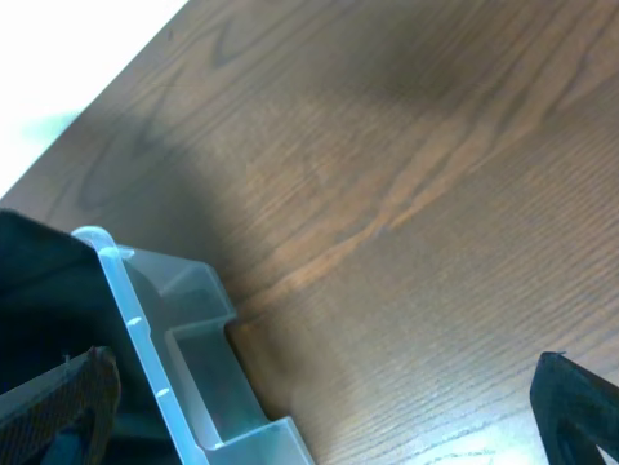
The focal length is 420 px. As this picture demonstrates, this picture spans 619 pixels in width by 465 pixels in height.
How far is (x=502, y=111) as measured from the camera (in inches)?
12.28

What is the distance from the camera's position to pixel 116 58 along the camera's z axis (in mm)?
487

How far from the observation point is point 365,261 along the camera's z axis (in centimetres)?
34.8

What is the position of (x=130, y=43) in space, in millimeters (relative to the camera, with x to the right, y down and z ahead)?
(-202, -214, 478)

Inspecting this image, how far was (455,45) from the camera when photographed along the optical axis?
33.2 centimetres

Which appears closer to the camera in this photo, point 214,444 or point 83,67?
point 214,444

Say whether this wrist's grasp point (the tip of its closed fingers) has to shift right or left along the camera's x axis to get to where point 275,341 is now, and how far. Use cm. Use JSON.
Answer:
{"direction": "left", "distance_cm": 3.4}

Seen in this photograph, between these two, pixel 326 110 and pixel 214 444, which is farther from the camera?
pixel 326 110

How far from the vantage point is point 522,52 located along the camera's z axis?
0.309 m

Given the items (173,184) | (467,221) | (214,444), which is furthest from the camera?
(173,184)

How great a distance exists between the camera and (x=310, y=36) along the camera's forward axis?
0.391 meters

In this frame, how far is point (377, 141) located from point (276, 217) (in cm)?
11.4

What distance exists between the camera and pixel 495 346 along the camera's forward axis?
0.983 ft

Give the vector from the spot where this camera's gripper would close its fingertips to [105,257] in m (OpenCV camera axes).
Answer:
(-0.143, -0.017, 0.197)

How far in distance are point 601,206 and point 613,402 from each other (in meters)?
0.263

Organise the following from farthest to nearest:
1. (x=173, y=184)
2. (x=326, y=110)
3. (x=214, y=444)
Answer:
(x=173, y=184) → (x=326, y=110) → (x=214, y=444)

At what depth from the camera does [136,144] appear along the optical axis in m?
0.477

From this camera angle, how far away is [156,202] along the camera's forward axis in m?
0.456

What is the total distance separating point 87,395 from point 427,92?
32.5 cm

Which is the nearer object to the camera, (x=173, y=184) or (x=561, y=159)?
(x=561, y=159)

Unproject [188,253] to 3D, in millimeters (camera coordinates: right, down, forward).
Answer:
(-122, 22, 430)

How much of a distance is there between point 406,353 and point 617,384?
140 mm

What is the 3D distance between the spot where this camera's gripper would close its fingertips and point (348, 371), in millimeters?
266

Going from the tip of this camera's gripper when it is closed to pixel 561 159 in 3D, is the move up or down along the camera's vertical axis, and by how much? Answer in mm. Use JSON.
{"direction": "up", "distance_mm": 87}

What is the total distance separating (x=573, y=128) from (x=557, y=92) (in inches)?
1.17

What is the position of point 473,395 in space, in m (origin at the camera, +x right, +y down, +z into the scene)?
(0.121, 0.120, 0.303)

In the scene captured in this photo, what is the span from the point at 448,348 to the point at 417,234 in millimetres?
90
